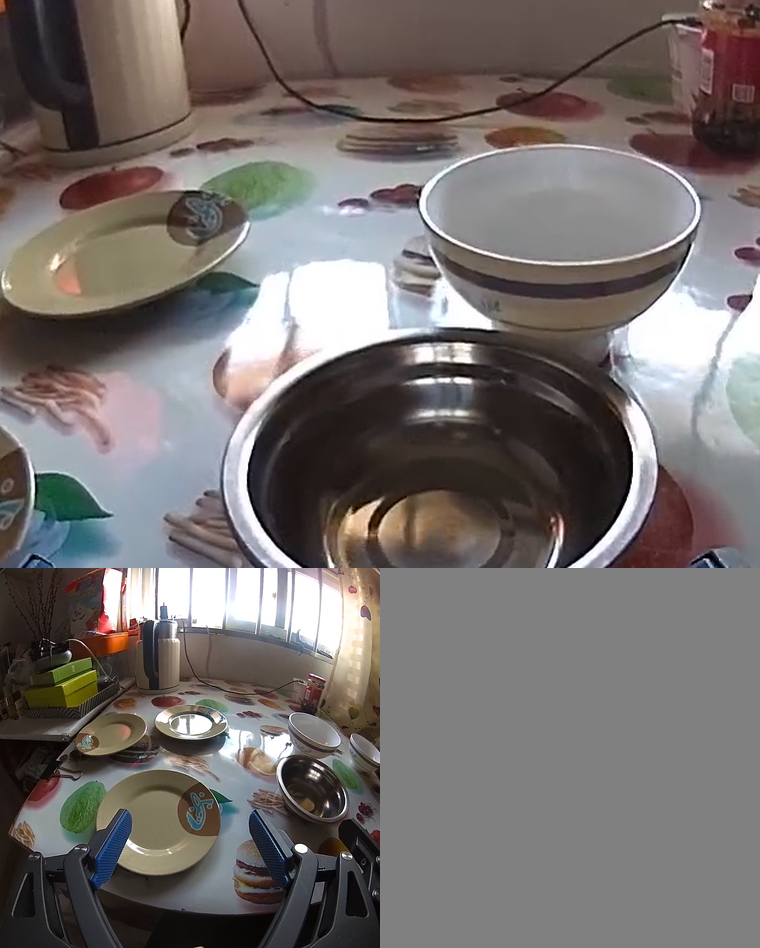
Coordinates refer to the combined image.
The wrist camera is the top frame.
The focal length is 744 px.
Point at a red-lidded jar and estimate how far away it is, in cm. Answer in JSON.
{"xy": [738, 66], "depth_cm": 47.1}
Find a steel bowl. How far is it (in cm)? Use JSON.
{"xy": [441, 482], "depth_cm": 25.5}
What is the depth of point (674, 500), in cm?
23.7
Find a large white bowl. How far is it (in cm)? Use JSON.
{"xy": [560, 234], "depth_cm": 30.8}
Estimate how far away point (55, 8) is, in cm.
50.8
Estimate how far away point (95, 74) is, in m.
0.554
